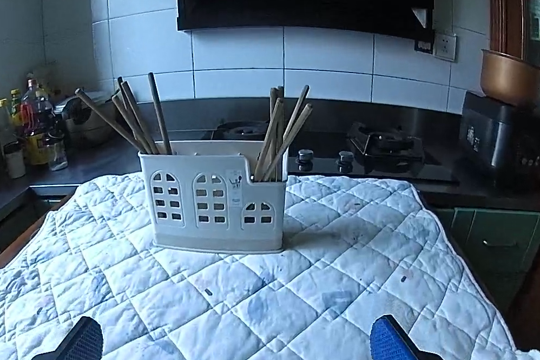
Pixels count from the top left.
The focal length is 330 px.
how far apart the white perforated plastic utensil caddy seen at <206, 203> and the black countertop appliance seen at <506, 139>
roughly 84.7cm
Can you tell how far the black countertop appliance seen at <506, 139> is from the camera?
roughly 66.6cm
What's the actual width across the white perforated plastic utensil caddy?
roughly 18.8cm
